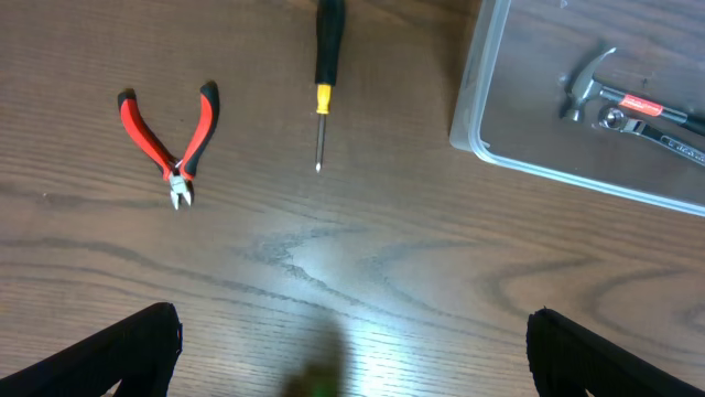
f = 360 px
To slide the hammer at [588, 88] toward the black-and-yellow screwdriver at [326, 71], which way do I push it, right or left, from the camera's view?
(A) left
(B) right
A
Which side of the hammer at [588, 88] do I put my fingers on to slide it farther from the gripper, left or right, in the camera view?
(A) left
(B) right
A
